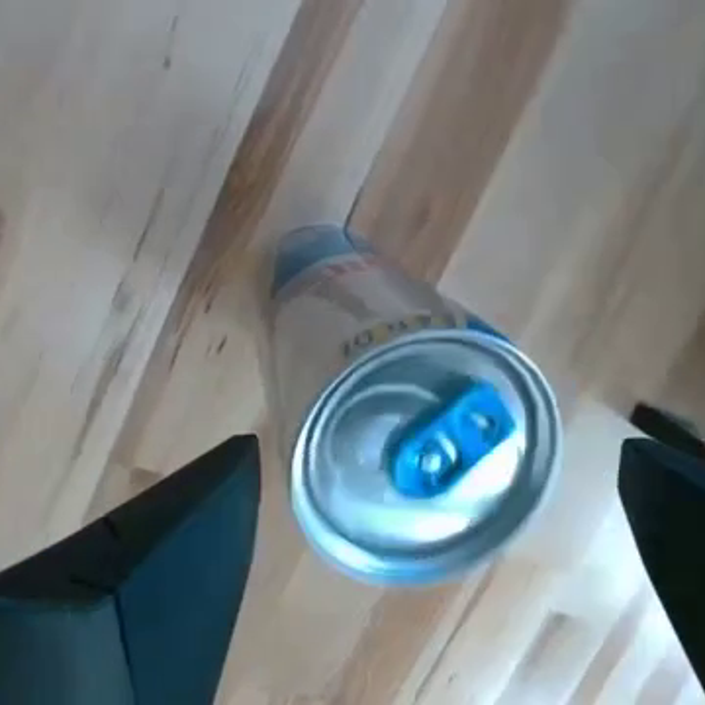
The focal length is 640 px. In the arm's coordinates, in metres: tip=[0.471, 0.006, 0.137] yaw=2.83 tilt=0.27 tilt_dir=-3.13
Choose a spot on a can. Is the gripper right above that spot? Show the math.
Can: pixel (412, 402)
Going straight down, the gripper lands at: (424, 424)
Gap right in the picture ≈ -0.001 m
Gap up in the picture ≈ 0.004 m
Picture right, in the arm's axes = (cos(yaw), sin(yaw)) = (cos(2.83), sin(2.83)) = (-0.952, 0.307)
Picture up, in the arm's axes = (-sin(yaw), cos(yaw)) = (-0.307, -0.952)
Move = gap right × picture right + gap up × picture up = -0.001 × (-0.952, 0.307) + 0.004 × (-0.307, -0.952) = (0.000, -0.004) m
New position = tip + move = (0.471, 0.006) + (0.000, -0.004) = (0.471, 0.002) m
Length of the move = √(0.000² + (-0.004)²) = 0.004 m
Lined up (within 0.02 m)? 0.004 < 0.02, so yes
